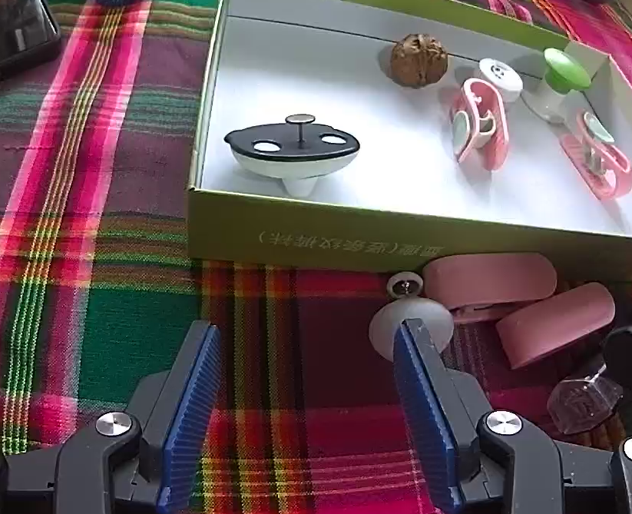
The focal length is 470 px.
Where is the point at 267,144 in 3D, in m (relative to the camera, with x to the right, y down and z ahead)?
(-0.016, -0.037, 0.155)

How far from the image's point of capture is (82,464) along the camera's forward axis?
0.222ft

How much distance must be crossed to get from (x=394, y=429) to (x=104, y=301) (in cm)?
9.9

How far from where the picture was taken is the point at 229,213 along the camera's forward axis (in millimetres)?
130

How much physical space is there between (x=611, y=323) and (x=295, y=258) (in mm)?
144

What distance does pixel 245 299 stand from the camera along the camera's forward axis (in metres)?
0.150

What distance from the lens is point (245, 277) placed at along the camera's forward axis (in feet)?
0.503

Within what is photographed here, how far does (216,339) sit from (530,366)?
116 mm

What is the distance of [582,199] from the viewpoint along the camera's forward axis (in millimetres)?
213

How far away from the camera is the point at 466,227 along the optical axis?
5.52 inches

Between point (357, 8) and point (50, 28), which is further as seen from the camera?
point (357, 8)

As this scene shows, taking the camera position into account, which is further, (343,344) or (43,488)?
(343,344)

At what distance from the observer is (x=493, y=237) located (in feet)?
0.477

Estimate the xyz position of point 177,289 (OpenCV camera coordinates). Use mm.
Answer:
(-44, 11, 146)

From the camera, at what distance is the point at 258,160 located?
0.147m

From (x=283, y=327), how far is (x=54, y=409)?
76mm

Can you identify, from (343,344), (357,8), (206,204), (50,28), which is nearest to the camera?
(206,204)

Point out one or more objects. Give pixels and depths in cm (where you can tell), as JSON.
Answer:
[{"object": "walnut", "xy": [417, 60], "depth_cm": 20.7}, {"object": "white egg", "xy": [427, 313]}, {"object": "shallow green-walled box", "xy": [222, 227], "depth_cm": 13.5}]
